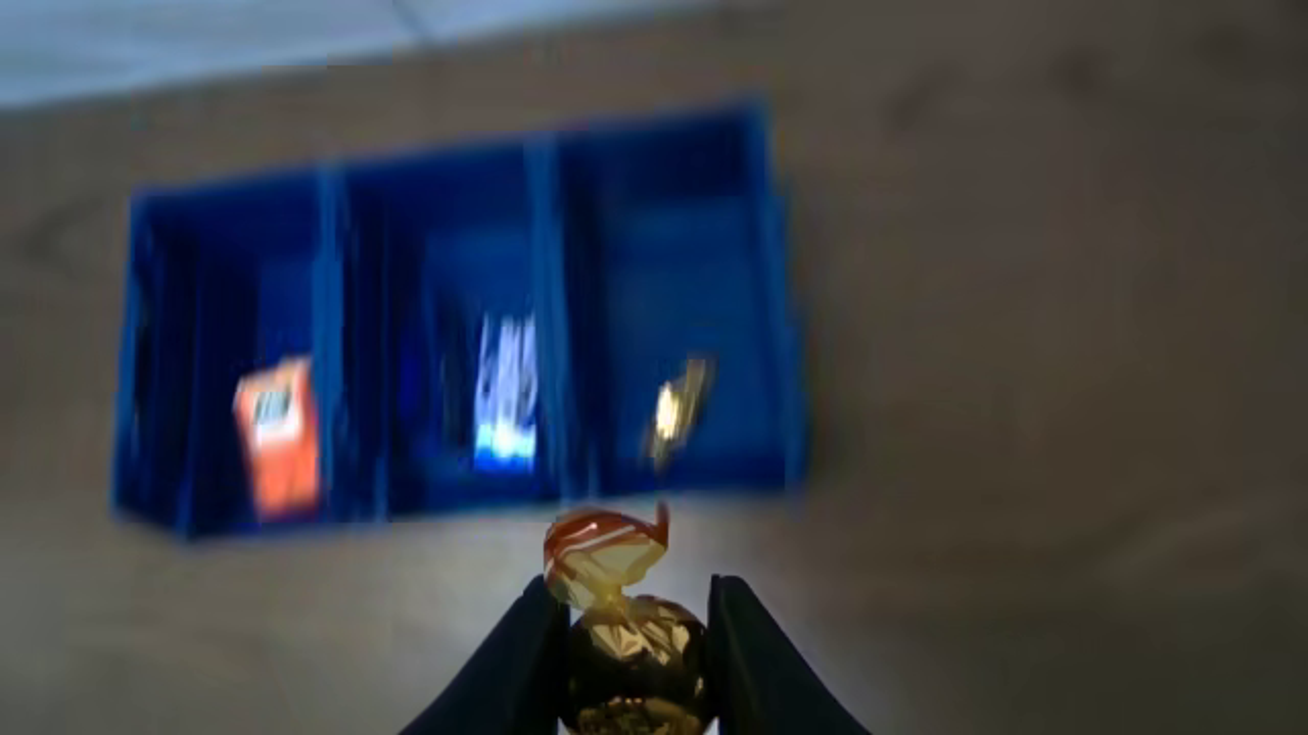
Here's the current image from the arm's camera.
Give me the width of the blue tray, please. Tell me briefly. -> Width-wise, the blue tray comes in at 6.5 inches.
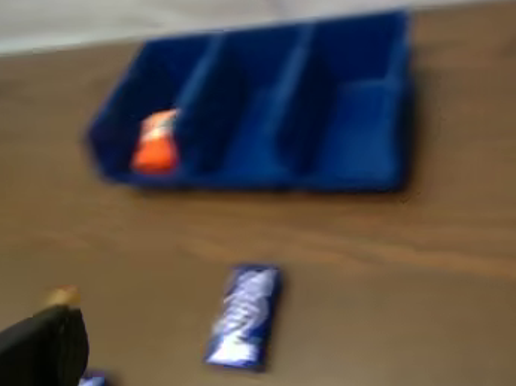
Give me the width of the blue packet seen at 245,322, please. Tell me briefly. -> Width-wise, the blue packet seen at 245,322 comes in at 1.5 inches.
